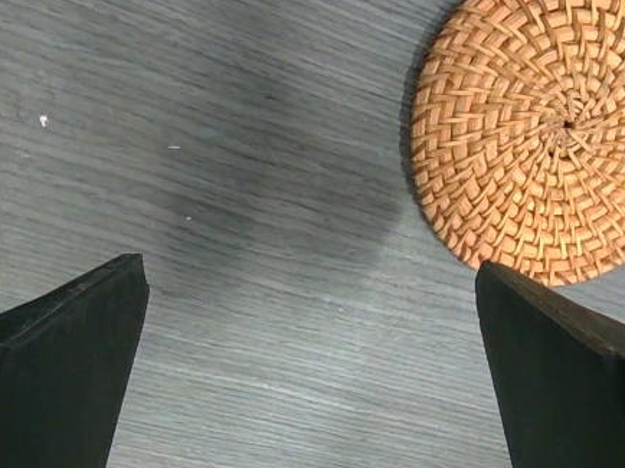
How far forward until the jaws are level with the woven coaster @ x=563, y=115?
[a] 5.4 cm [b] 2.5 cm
[a] 5.4 cm

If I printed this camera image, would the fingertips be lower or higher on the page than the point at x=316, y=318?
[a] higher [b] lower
[a] higher

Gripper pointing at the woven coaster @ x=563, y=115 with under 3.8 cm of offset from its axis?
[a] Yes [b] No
[b] No

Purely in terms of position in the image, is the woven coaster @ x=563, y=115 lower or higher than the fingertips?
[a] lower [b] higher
[b] higher

